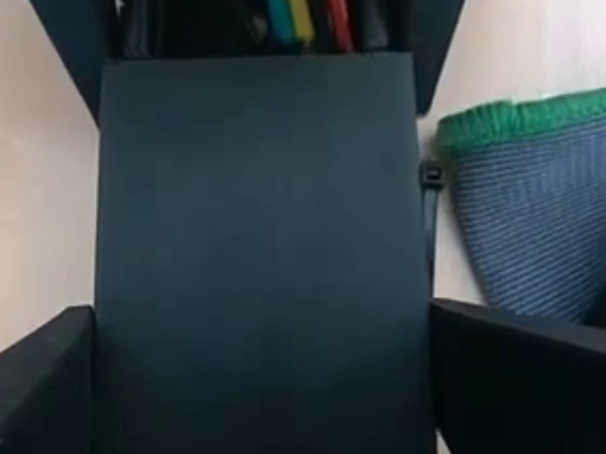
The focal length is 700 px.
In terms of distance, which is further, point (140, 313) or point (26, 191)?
point (26, 191)

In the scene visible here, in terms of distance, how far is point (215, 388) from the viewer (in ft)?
0.31

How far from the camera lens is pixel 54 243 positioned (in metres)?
0.15

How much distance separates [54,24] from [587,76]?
0.402 feet

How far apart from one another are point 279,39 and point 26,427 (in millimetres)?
76

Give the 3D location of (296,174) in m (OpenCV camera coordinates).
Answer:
(-0.001, -0.008, 0.102)

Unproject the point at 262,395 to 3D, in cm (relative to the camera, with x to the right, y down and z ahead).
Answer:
(-0.6, 2.3, 9.5)

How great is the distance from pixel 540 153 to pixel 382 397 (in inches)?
2.90

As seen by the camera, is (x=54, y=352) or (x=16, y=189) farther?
(x=16, y=189)

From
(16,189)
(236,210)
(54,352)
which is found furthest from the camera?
(16,189)

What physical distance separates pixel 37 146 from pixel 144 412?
3.20 inches

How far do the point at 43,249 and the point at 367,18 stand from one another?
0.275 ft

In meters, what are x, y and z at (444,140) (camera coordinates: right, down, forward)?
(0.029, -0.019, 0.154)

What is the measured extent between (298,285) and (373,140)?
0.079ft

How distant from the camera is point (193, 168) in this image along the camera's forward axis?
10.0 centimetres

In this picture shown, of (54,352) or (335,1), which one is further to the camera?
(335,1)

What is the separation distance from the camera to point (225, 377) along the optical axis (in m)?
0.10

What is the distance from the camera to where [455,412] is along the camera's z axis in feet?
0.31

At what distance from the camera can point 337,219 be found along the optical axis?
0.10 metres

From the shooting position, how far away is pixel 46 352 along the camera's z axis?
8.0 cm

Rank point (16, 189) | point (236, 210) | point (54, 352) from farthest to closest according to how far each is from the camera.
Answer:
1. point (16, 189)
2. point (236, 210)
3. point (54, 352)

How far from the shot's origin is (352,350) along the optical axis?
98 mm

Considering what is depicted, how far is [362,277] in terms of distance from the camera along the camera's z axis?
0.10 metres
